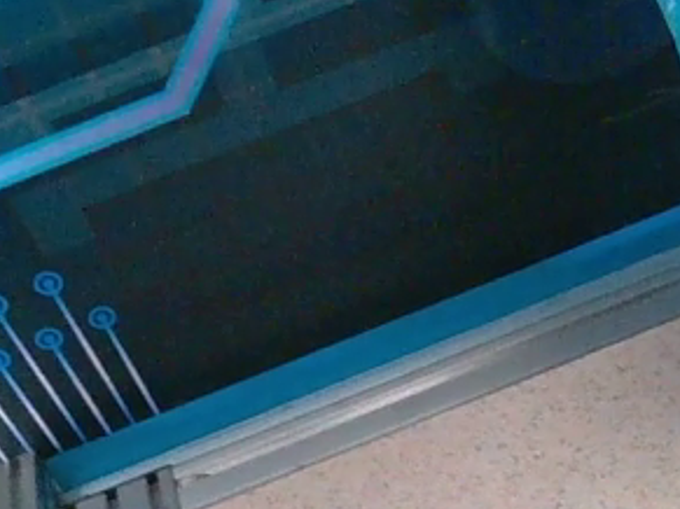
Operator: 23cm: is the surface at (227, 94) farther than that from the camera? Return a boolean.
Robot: true
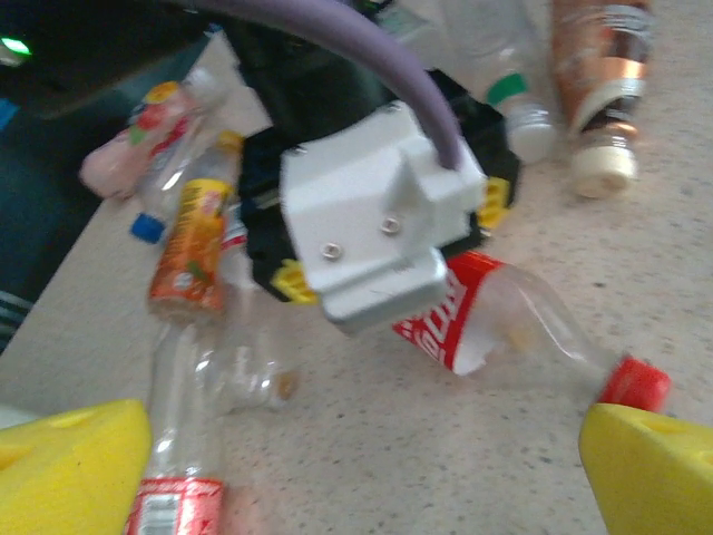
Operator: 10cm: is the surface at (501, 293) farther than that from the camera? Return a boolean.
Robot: true
